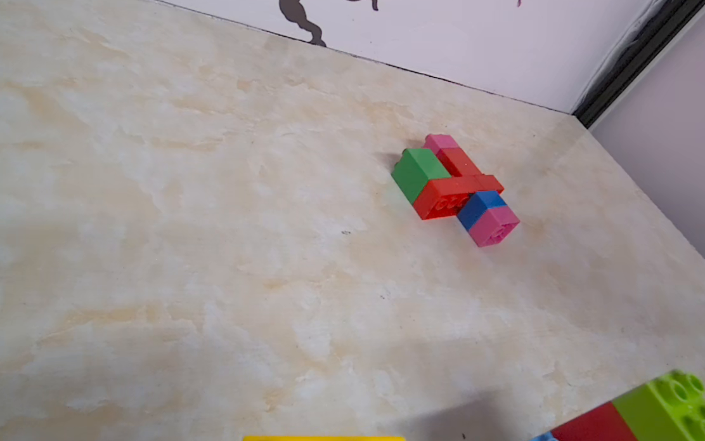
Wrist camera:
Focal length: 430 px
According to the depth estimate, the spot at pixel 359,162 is forty-two centimetres from the camera.
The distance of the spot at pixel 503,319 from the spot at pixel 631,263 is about twenty-six centimetres.
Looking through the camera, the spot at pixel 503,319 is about thirty-six centimetres away.
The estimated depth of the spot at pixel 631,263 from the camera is fifty-three centimetres.
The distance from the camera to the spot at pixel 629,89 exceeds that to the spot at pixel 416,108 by twenty-seven centimetres.
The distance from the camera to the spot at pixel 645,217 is sixty-four centimetres.
